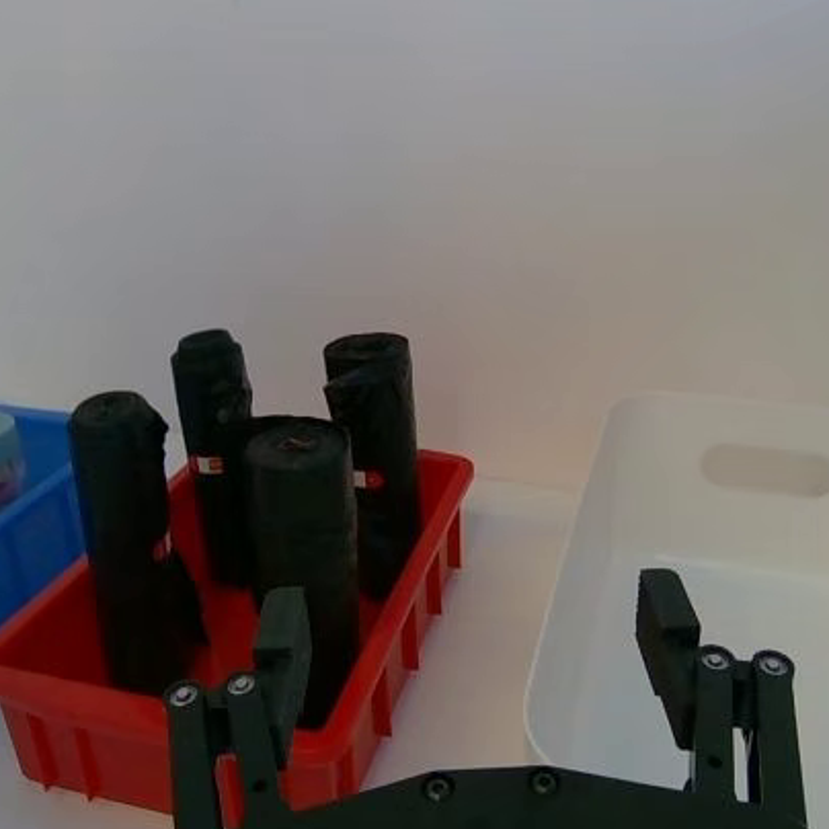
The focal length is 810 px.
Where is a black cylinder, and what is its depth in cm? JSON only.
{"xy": [368, 366], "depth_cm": 42.8}
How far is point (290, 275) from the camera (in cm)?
61.0
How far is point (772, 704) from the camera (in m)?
0.130
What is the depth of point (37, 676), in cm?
34.5
